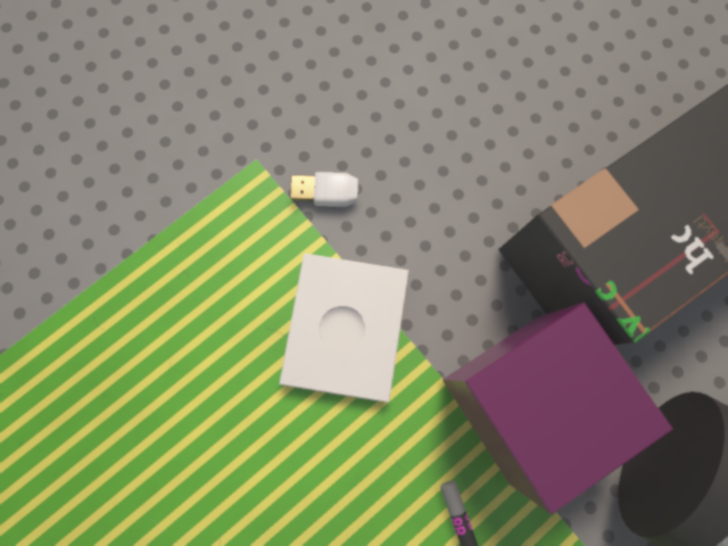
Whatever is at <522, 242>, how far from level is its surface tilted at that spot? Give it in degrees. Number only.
90
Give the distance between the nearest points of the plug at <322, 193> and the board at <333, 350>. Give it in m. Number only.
0.027
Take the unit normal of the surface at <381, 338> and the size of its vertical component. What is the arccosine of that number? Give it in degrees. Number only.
0
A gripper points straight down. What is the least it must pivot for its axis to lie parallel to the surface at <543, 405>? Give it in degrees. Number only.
90
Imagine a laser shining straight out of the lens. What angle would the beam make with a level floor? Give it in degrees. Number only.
80
